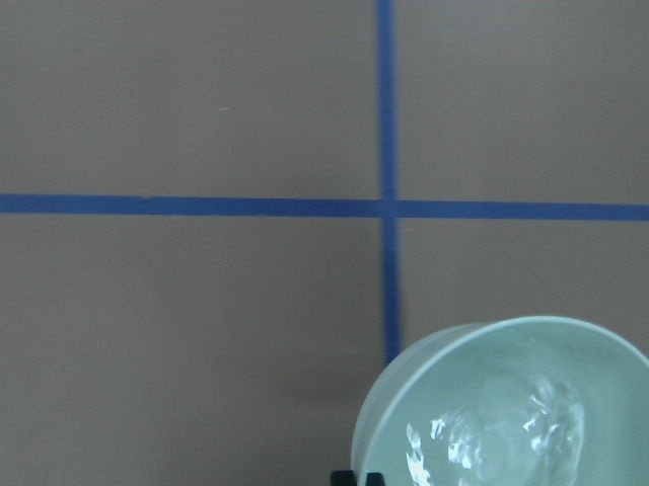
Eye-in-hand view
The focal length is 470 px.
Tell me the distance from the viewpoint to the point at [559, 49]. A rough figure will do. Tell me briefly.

Around 282 millimeters.

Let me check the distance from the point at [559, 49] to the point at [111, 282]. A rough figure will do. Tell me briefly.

The distance is about 293 millimeters.

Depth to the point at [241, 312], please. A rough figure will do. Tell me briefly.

Around 265 millimeters.

